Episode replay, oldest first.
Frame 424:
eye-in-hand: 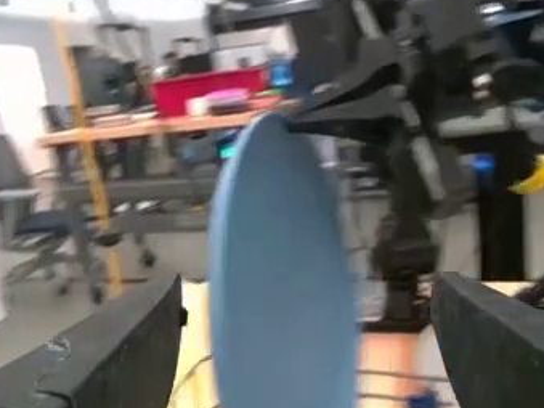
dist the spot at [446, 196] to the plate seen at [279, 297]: 124 millimeters.
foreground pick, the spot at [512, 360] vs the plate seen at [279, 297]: The spot at [512, 360].
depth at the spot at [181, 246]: 3786 millimeters.
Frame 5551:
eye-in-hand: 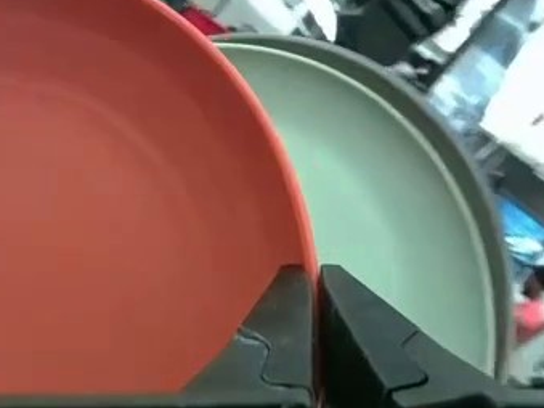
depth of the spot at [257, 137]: 128 millimeters.
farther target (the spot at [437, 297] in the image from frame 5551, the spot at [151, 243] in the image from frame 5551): The spot at [437, 297] in the image from frame 5551.
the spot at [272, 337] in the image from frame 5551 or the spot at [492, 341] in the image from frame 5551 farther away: The spot at [492, 341] in the image from frame 5551.
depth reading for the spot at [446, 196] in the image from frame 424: 330 millimeters.
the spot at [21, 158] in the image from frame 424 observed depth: 3448 millimeters.
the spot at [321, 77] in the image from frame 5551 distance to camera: 257 millimeters.
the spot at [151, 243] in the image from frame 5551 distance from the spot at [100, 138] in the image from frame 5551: 34 millimeters.
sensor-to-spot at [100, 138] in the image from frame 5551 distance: 148 millimeters.
